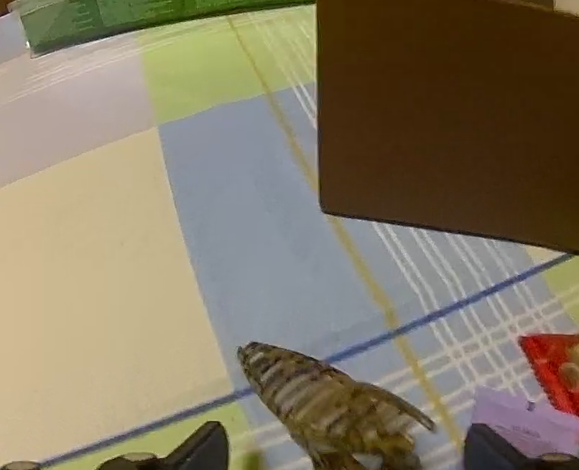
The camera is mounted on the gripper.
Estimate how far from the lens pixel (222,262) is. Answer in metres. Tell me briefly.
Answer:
The z-distance from the camera to pixel (222,262) is 0.238 metres.
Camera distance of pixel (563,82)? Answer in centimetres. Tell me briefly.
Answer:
From the lens, pixel (563,82) is about 16.5 centimetres away.
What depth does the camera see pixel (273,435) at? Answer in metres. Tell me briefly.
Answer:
Measured from the camera, pixel (273,435) is 0.187 metres away.
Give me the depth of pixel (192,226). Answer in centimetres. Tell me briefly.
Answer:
Pixel (192,226) sits 25.3 centimetres from the camera.
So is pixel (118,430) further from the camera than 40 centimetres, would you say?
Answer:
no
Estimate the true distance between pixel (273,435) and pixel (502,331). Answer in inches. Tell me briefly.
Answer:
The straight-line distance between pixel (273,435) and pixel (502,331) is 4.1 inches.
